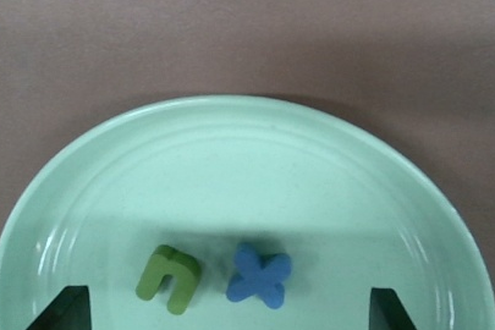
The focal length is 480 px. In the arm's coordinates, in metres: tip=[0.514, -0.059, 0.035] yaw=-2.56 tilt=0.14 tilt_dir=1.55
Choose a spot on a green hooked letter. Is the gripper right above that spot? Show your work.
Green hooked letter: at (185, 279)
Spot straight below the gripper: (240, 270)
Offset right in the image: about -0.024 m
Offset up in the image: about -0.005 m
Image right, in the arm's axes = (cos(yaw), sin(yaw)) = (cos(-2.56), sin(-2.56)) = (-0.836, -0.549)
Image up, in the arm's axes = (-sin(yaw), cos(yaw)) = (0.549, -0.836)
Move = offset right * image right + offset up * image up = -0.024 * (-0.836, -0.549) + (-0.005) * (0.549, -0.836) = (0.017, 0.017) m
Target = tip + move = (0.514, -0.059) + (0.017, 0.017) = (0.531, -0.042) m
Length of the move = sqrt(0.017^2 + 0.017^2) = 0.024 m
Lined up (within 0.02 m)? 0.024 >= 0.02, so no
